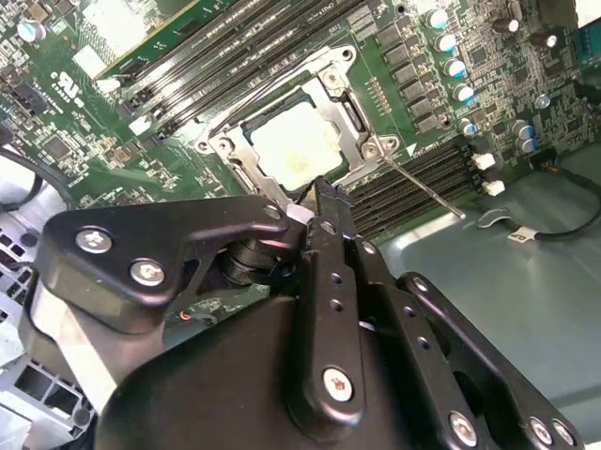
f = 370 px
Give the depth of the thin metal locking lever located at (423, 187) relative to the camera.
The camera is 8.9 in from the thin metal locking lever located at (423, 187).
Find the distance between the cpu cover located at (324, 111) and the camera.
Roughly 7.8 in.
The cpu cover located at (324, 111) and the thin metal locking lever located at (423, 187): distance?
About 3.1 in, straight-line.
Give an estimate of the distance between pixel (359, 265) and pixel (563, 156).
I'd say 7.3 in.
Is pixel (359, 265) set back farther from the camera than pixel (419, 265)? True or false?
false
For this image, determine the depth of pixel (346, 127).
Its depth is about 8.0 in.
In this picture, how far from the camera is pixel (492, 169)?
Depth: 8.2 in.
